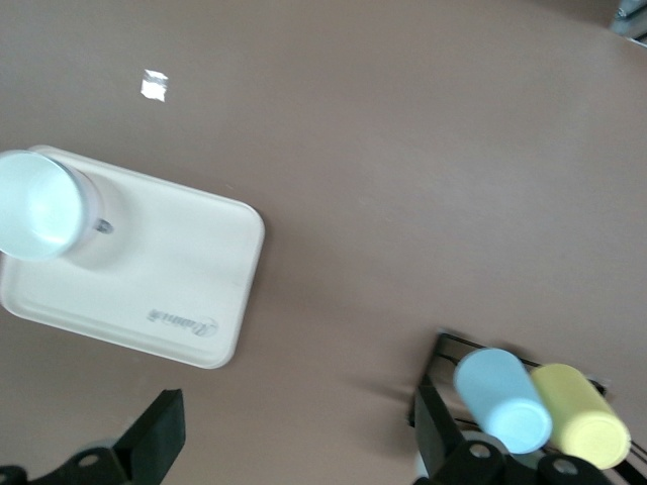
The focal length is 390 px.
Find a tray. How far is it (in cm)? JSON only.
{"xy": [173, 282], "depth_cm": 49.8}
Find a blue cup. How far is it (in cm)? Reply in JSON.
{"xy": [501, 399], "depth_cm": 36.2}
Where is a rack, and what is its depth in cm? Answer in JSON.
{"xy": [436, 405], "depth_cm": 13.1}
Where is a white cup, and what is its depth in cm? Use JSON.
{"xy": [40, 208], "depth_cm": 47.3}
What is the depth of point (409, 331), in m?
0.508
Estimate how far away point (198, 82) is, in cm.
46.7
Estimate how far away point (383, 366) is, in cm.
51.4
